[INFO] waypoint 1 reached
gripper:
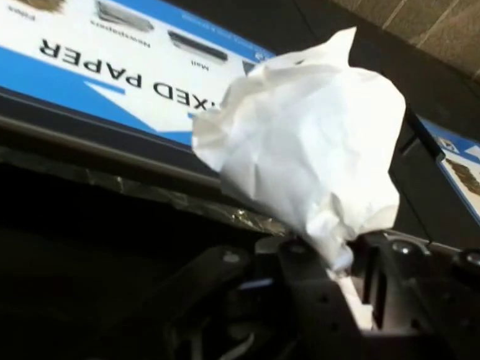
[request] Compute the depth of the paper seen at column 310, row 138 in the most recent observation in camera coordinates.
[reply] That's 5.5 inches.
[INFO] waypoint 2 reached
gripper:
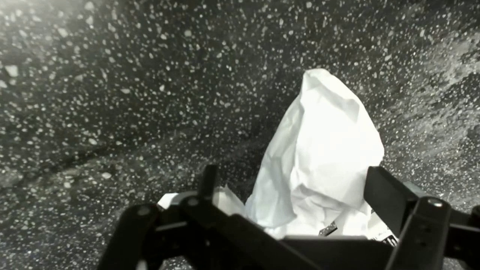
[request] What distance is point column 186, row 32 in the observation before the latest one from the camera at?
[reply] Looks like 16.2 inches.
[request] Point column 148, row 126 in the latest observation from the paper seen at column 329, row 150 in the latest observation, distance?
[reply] It's about 4.2 inches.
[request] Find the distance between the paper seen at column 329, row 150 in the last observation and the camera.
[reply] Close to 5.8 inches.
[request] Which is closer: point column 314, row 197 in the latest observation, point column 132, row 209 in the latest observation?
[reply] The nearer one is point column 132, row 209 in the latest observation.
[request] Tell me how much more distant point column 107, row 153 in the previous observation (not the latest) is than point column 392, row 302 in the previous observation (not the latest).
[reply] by 5.4 inches
